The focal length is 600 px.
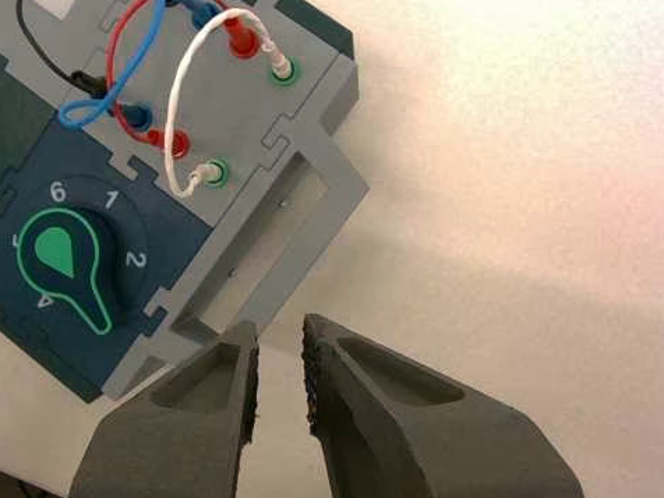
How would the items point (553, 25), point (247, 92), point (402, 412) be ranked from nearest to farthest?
point (402, 412)
point (247, 92)
point (553, 25)

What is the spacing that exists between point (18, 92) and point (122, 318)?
126 mm

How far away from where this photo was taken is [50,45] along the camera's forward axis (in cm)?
27.6

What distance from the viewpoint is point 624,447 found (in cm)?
36.3

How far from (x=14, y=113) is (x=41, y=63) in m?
0.029

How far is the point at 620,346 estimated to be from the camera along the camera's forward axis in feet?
1.181

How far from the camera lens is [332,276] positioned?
1.196 ft

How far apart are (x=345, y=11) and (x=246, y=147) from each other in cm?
13.4

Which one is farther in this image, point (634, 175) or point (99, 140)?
point (634, 175)

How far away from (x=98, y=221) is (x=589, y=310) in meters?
0.274

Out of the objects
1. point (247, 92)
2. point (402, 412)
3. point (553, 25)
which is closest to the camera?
point (402, 412)

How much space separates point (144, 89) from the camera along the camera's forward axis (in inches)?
10.77

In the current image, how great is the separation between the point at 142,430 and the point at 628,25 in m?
0.364

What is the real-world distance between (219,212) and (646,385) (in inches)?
10.22

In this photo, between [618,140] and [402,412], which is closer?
[402,412]

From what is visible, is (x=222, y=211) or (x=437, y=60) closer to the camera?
(x=222, y=211)

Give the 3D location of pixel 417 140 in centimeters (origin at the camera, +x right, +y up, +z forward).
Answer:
(4.9, 6.4, 35.8)

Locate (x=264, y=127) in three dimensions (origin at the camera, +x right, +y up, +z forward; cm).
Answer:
(-3.2, 5.6, 27.2)

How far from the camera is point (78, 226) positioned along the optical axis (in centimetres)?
25.8

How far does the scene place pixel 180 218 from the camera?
0.276 m

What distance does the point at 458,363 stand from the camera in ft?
1.194

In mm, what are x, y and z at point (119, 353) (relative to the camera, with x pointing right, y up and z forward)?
(-104, -52, 281)

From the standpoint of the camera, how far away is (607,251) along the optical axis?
35.8cm
